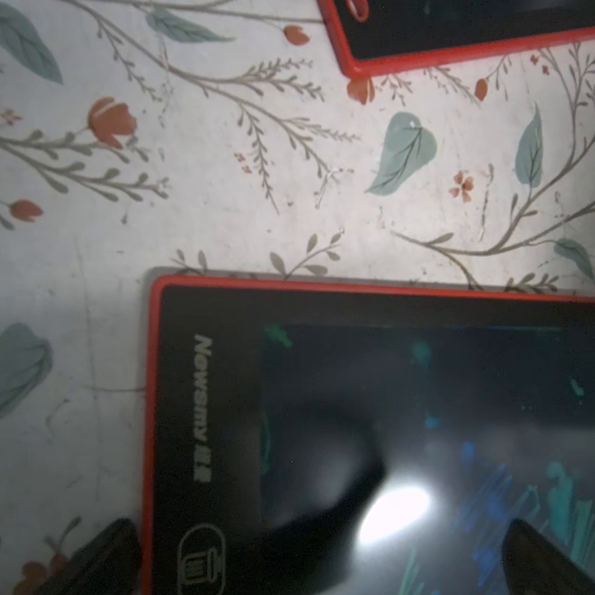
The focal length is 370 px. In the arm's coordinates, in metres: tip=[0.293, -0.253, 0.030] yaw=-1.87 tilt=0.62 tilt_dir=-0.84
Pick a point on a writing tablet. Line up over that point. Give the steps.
Writing tablet: pixel (420, 397)
Where the gripper would land: (302, 515)
Offset right in the picture ≈ 0.040 m
Offset up in the picture ≈ 0.029 m
Picture right, in the arm's axes = (cos(yaw), sin(yaw)) = (cos(-1.87), sin(-1.87)) = (-0.295, -0.956)
Picture up, in the arm's axes = (-sin(yaw), cos(yaw)) = (0.956, -0.295)
Move = offset right × picture right + offset up × picture up = 0.040 × (-0.295, -0.956) + 0.029 × (0.956, -0.295) = (0.016, -0.047) m
Goal = tip + move = (0.293, -0.253) + (0.016, -0.047) = (0.309, -0.300) m
Distance to move = √(0.016² + (-0.047)²) = 0.050 m
Lined up to begin with (within 0.02 m)? 0.050 ≥ 0.02, so no
